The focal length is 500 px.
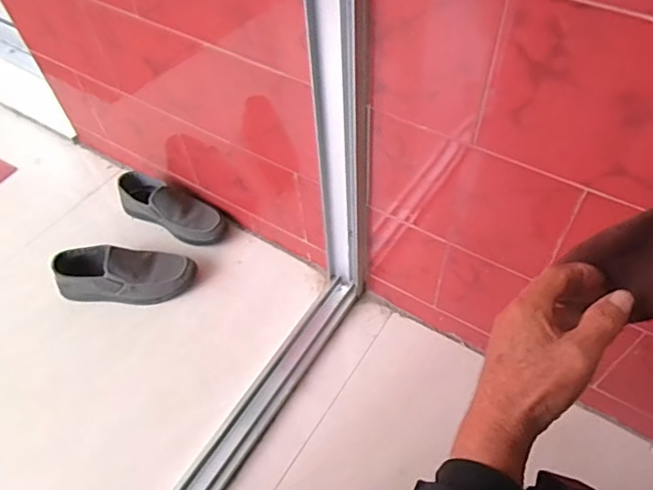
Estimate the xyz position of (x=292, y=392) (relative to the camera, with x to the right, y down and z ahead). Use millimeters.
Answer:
(-62, 274, 940)

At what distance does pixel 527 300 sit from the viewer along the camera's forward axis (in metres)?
0.350

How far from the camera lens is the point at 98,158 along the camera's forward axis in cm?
134.6

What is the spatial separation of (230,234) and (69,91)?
496mm

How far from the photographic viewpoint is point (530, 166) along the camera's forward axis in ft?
1.990

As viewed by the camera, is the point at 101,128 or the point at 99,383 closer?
the point at 99,383

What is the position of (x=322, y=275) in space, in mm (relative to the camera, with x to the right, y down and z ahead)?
(-8, 67, 1090)

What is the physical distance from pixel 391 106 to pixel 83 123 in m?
0.911

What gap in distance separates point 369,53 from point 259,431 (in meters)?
0.647

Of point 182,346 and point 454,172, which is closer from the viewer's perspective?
point 454,172

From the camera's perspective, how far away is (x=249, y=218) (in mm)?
1131

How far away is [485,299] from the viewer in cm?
82.5

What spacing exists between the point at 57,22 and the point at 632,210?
3.448 ft

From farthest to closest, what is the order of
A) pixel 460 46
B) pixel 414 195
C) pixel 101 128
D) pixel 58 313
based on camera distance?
pixel 101 128 → pixel 58 313 → pixel 414 195 → pixel 460 46

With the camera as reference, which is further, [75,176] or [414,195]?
[75,176]

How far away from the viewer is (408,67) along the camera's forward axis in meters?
0.616

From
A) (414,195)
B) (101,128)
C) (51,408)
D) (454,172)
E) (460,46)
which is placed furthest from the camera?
(101,128)

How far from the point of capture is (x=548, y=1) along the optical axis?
0.468 meters

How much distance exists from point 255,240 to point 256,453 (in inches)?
18.41

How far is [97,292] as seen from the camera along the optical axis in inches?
40.85

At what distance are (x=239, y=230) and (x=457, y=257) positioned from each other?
21.46 inches

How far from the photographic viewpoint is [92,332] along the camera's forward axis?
103.8 cm

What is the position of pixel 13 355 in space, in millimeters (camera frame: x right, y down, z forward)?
(-610, 216, 1020)
